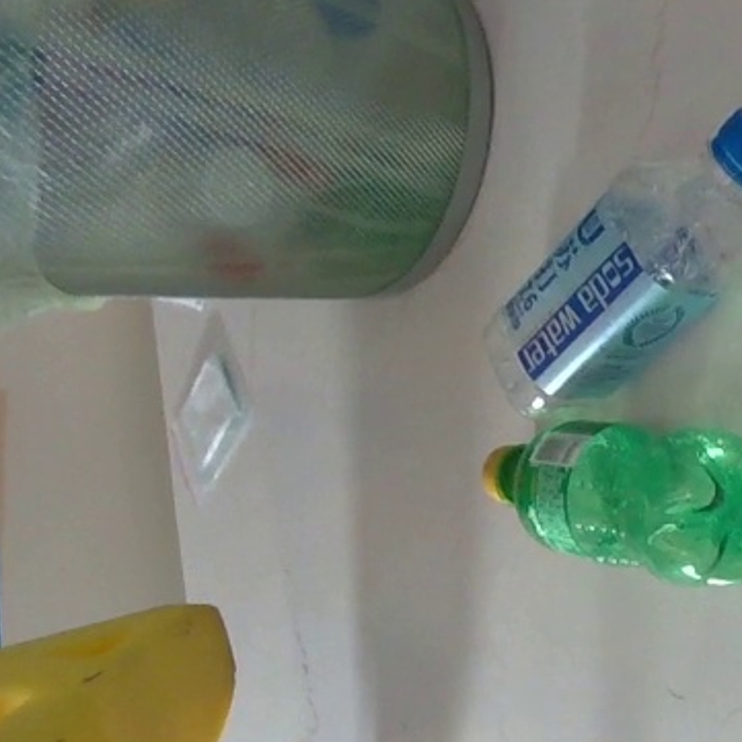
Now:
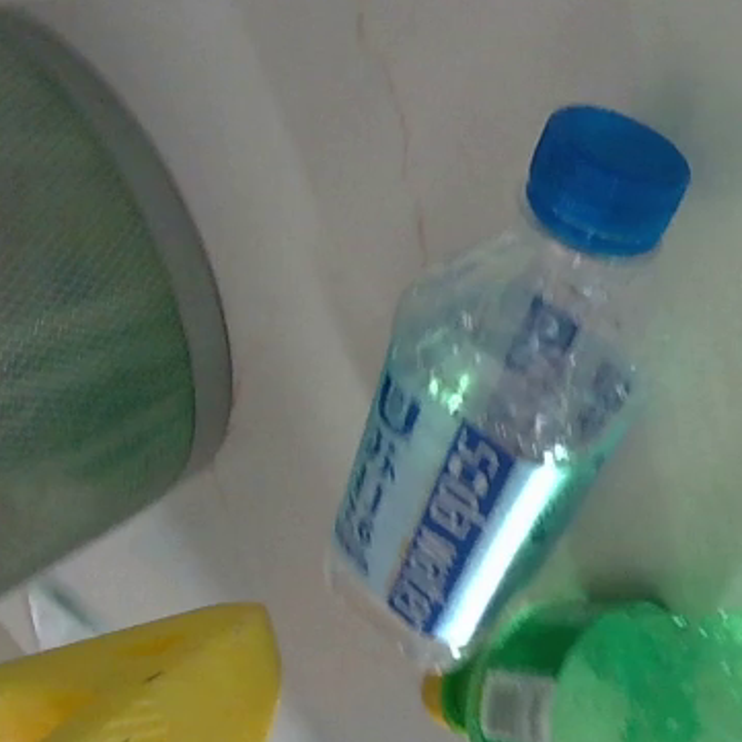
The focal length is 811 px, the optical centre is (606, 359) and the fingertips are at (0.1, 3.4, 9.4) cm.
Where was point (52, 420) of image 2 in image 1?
[367, 192]
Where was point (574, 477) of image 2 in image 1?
[665, 301]
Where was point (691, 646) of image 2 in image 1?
[678, 436]
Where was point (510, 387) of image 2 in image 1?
[659, 231]
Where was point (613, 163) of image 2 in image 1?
out of view
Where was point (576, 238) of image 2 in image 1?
[730, 169]
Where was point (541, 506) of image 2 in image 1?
[640, 306]
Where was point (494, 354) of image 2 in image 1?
[661, 214]
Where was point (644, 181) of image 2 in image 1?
out of view
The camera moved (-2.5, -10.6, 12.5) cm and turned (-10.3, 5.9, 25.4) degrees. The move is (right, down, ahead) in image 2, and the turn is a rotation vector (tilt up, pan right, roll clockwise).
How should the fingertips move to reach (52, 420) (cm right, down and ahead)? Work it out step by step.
Same point in image 1: (367, 192)
Lens distortion: small
Without the rotation = (367, 192) rotated by (10.3, -5.9, -25.4) degrees = (176, 179)
Shift in y = 179 - 420 = -241 px
Pixels from centre = 179 - 359 = -180 px
Depth = (focal length * move down - pixels from centre * move ahead) / shift = (811 * (-10.6) - (-180) * 12.5) / (-241) = (-8596.6 - (-2250)) / (-241) = -6346.6 / (-241) = 26.3 cm
Right of the camera ~ -18.2 cm
Down from the camera ~ 2.0 cm
From the fingertips = (right, down, depth) - fingertips = (-18.2, 2.0, 26.3) - (0.1, 3.4, 9.4) = (-18.3, -1.4, 16.9) cm
Between the fingers? no
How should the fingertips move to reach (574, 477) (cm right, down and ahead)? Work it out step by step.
Same point in image 1: (665, 301)
Lens distortion: small
Without the rotation = (665, 301) rotated by (10.3, -5.9, -25.4) degrees = (520, 154)
Shift in y = 154 - 477 = -323 px
Pixels from centre = 154 - 359 = -205 px
Depth = (focal length * move down - pixels from centre * move ahead) / shift = (811 * (-10.6) - (-205) * 12.5) / (-323) = (-8596.6 - (-2562.5)) / (-323) = -6034.1 / (-323) = 18.7 cm
Right of the camera = (x - centre x) * depth / focal length = (574 - 606) * 18.7 / 811 = -0.7 cm
Down from the camera = (y - centre y) * depth / focal length = (477 - 359) * 18.7 / 811 = 2.7 cm
From the fingertips = (right, down, depth) - fingertips = (-0.7, 2.7, 18.7) - (0.1, 3.4, 9.4) = (-0.8, -0.7, 9.3) cm
Between the fingers? no
